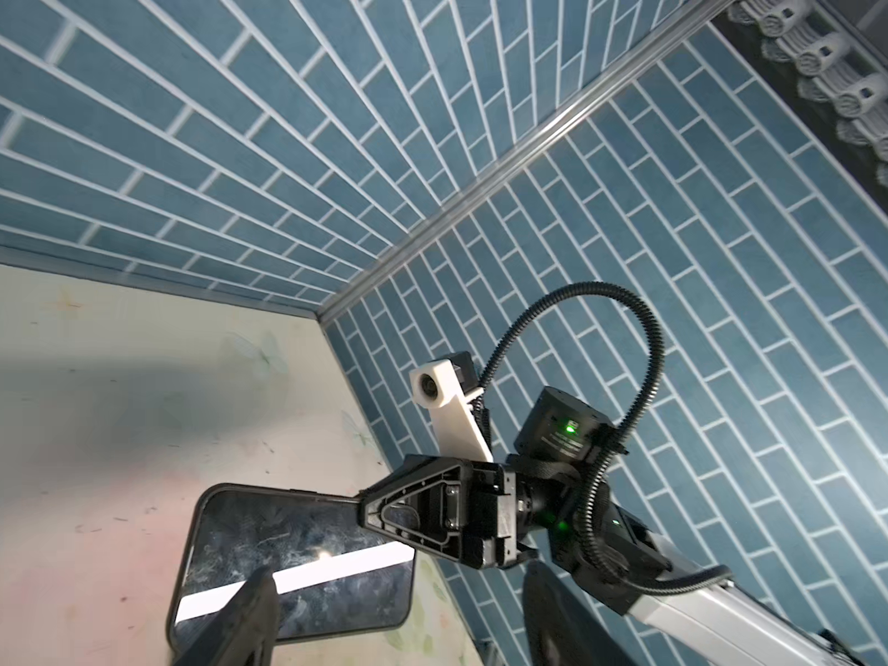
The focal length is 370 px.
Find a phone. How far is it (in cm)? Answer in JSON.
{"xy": [340, 570], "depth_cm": 21.6}
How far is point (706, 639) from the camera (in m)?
0.272
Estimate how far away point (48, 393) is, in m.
0.326
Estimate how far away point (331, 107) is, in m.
0.421
